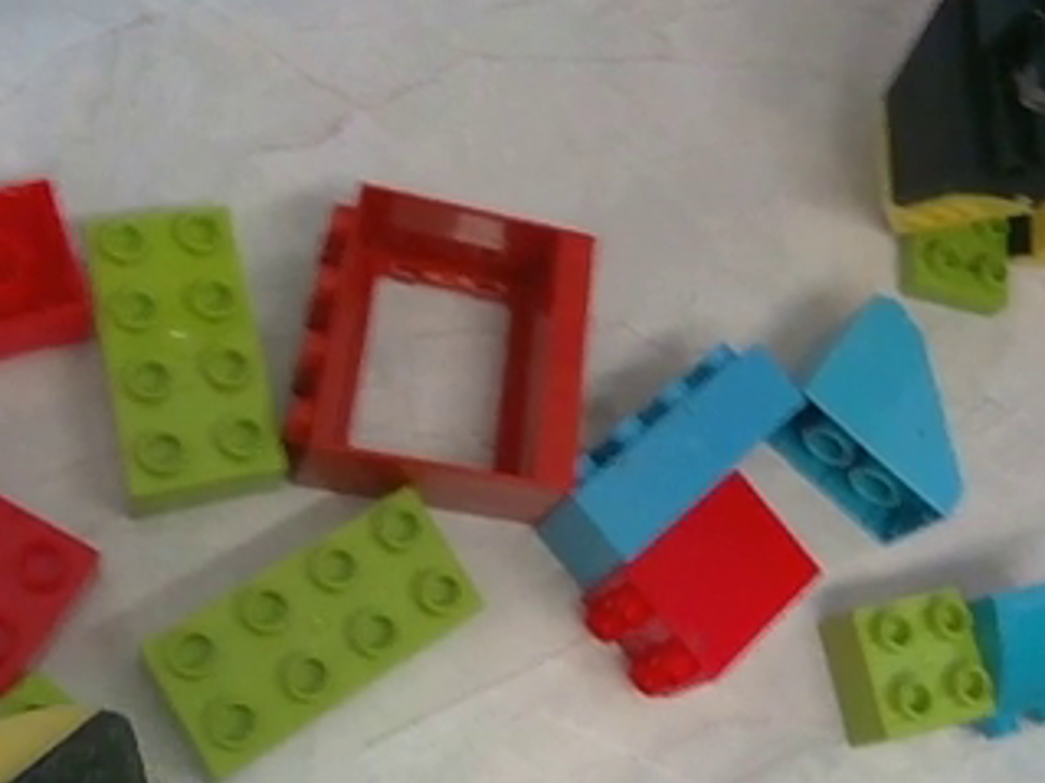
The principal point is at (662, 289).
Write the position of the blue wedge relative to the camera as x, y, z, in cm, using the axes x right, y up, z forward.
(5.5, -3.2, 31.9)
